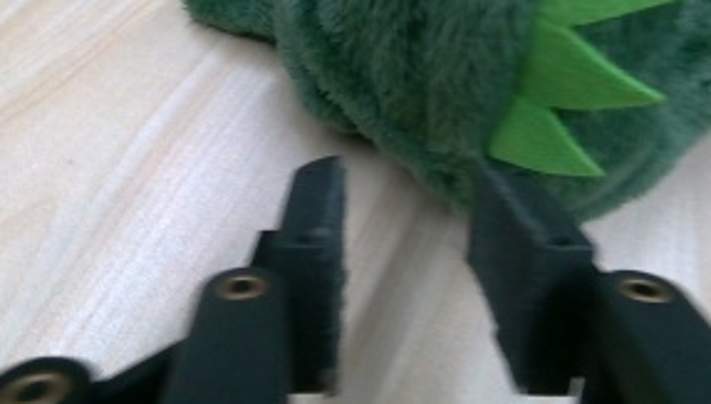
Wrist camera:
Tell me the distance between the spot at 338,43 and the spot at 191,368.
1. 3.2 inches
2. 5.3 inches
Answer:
1.
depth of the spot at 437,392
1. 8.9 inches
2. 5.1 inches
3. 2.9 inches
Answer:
2.
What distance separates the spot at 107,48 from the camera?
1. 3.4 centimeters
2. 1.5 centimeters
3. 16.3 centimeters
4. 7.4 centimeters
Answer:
3.
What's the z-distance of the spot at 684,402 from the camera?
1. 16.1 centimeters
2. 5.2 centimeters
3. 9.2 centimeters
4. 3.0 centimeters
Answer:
2.
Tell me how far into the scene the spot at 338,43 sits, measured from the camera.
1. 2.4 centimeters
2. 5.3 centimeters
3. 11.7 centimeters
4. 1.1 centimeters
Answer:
3.
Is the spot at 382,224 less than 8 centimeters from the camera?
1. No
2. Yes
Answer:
1.
